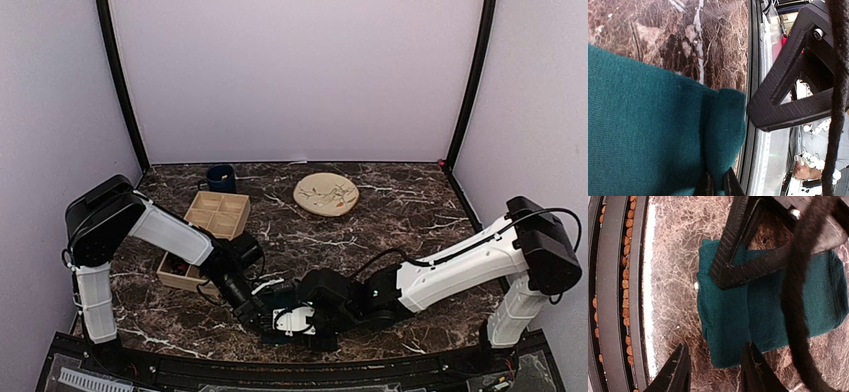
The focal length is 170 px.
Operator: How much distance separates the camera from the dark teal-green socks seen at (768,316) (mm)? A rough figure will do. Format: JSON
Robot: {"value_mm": 129}
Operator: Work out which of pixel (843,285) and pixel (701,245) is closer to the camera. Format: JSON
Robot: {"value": "pixel (701,245)"}
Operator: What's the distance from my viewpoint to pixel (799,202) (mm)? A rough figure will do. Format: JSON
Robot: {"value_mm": 63}
